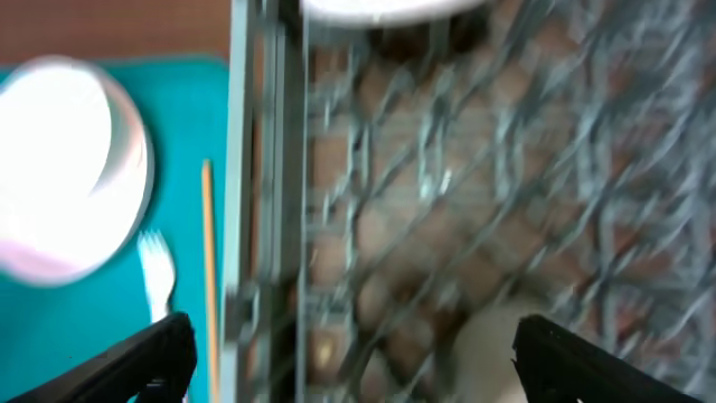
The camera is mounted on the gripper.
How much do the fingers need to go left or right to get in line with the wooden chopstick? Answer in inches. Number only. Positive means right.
-4.8
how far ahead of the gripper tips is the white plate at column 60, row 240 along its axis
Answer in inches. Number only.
8.0
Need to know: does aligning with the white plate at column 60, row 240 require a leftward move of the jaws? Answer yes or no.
Yes
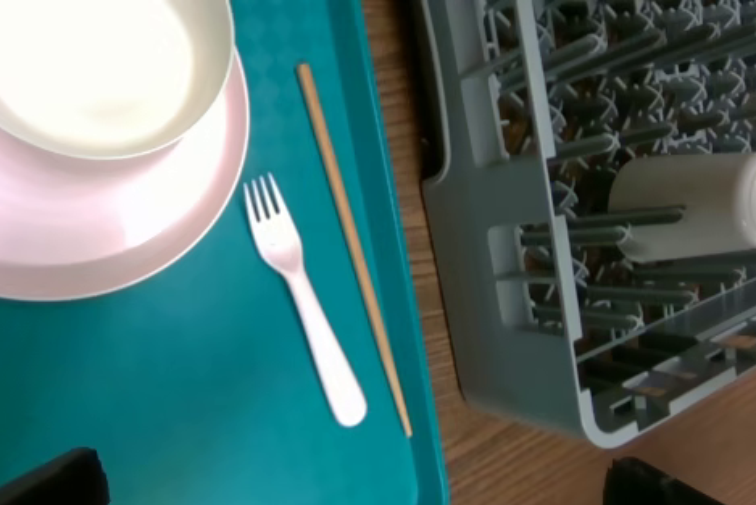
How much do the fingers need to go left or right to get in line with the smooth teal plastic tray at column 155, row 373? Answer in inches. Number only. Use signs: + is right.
-4.2
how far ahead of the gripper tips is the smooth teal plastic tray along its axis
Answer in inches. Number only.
6.4
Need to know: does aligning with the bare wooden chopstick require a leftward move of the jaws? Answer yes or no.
Yes
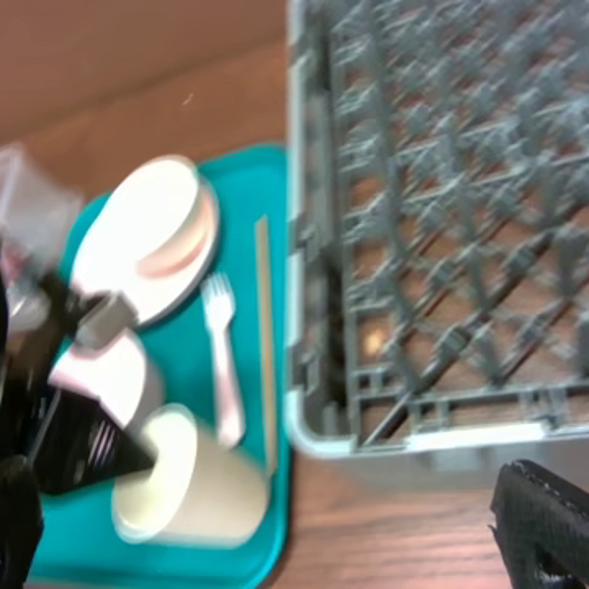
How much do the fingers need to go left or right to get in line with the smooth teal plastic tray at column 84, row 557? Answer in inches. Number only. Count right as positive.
-6.2
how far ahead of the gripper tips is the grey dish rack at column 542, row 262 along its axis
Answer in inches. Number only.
11.0
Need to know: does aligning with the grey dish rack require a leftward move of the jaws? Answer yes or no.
No
